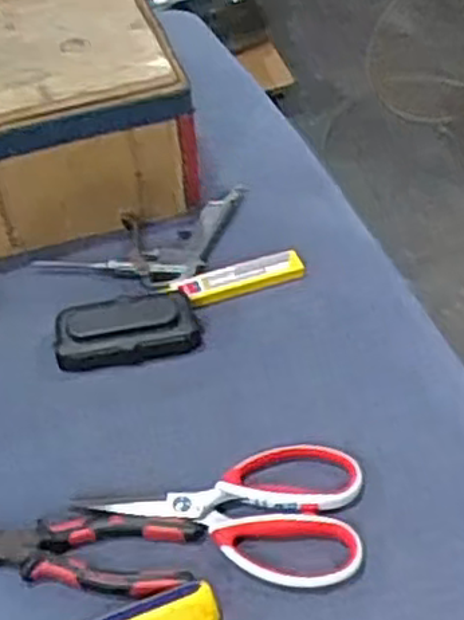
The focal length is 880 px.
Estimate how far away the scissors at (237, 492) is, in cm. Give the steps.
Edge pixels: (75, 503), (353, 503)
Physical span across the view: about 18.0 cm
Span in the image = 353 - 75 = 278 px
Distance from the camera = focal length * physical span / span in the image = 880 * 18.0 / 278 = 57.0 cm
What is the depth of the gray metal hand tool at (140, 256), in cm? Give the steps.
Edge pixels: (32, 265), (236, 211)
Physical span across the view: about 18.3 cm
Span in the image = sqrt((236 - 32)^2 + (265 - 211)^2) = 211 px
Distance from the camera = focal length * physical span / span in the image = 880 * 18.3 / 211 = 76.3 cm
